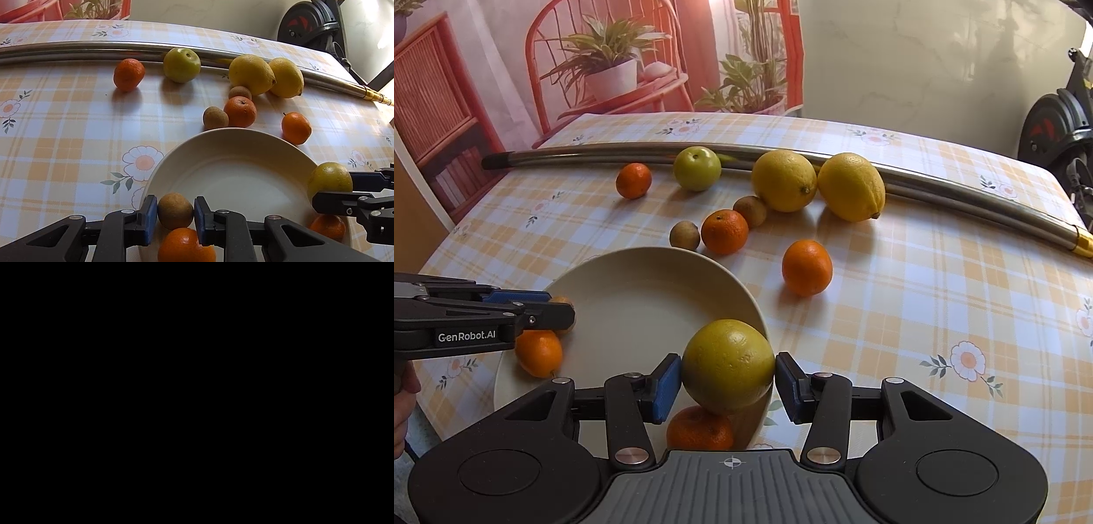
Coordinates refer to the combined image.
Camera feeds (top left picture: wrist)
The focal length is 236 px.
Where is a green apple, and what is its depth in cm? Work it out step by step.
Pixel: (181, 65)
Endpoints: (162, 65), (200, 65)
Span in pixels = 200 − 162 = 38 px
Actual span ≈ 4.7 cm
Distance = focal length × actual span ÷ span in pixels = 236 × 4.7 ÷ 38 = 29.2 cm
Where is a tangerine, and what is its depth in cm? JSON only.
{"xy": [186, 248], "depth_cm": 12.8}
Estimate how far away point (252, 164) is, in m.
0.228
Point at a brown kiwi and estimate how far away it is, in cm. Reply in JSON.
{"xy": [175, 211], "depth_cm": 14.2}
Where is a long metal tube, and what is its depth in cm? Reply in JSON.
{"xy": [52, 50], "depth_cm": 27.8}
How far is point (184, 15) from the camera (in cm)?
128.6
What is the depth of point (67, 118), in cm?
23.3
